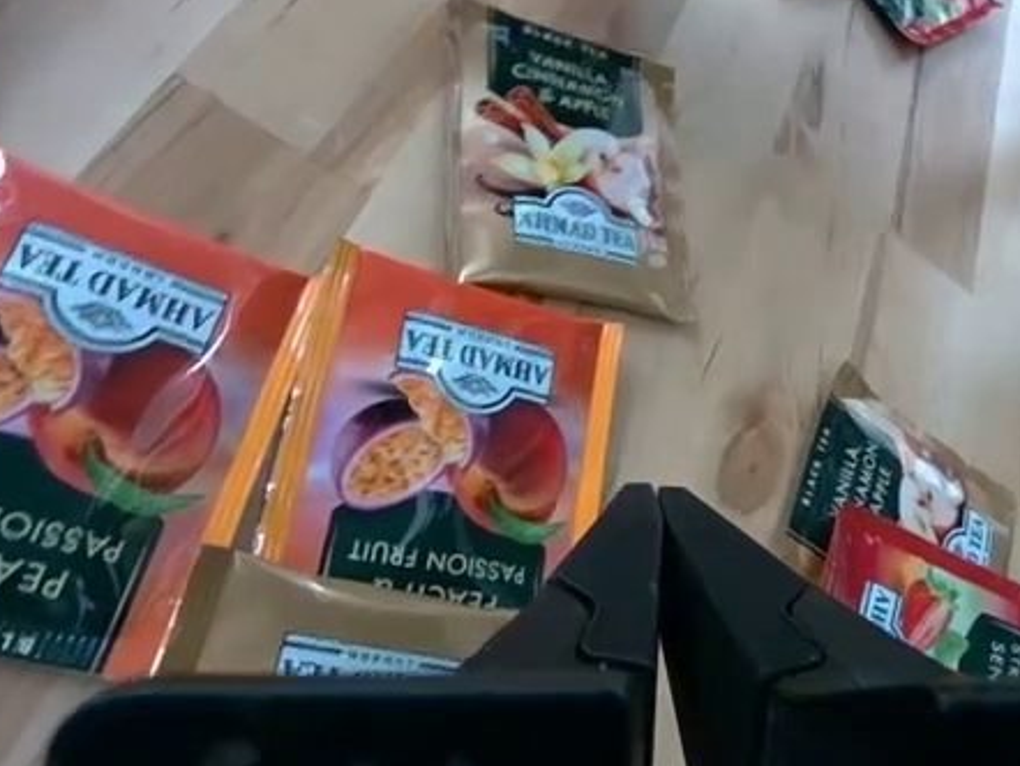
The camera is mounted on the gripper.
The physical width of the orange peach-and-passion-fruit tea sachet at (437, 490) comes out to 6 cm.
